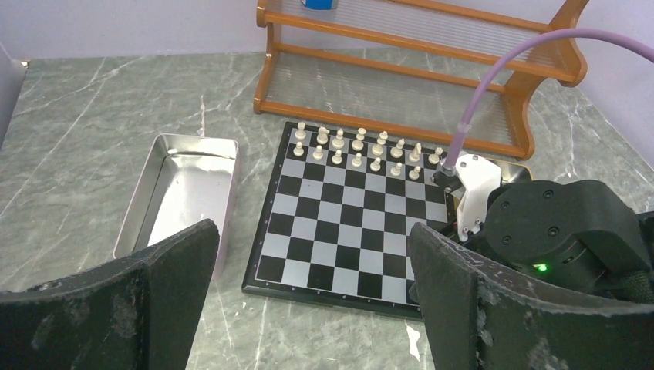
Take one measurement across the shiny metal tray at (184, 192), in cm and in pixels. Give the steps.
Physical size ≈ 12.7 cm
Opposite edges: (135, 191), (232, 210)
Size in pixels = √((232 − 135)² + (210 − 191)²) = 99 px
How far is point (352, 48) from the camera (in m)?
0.722
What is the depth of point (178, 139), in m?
0.480
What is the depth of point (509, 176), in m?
0.553
